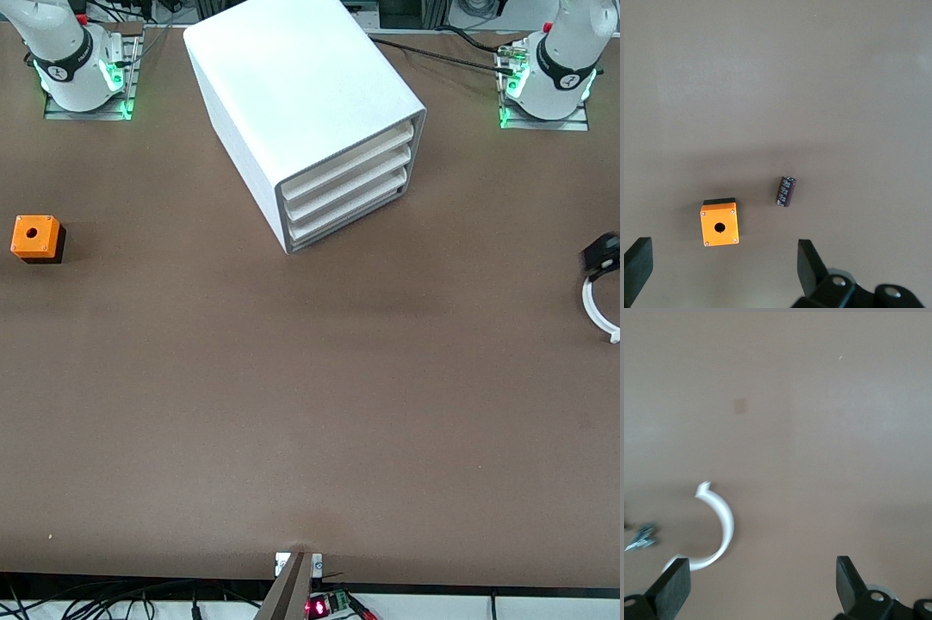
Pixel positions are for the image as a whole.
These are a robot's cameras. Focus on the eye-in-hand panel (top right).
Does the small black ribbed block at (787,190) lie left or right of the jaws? right
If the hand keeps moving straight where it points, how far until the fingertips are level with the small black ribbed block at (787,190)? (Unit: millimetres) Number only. 359
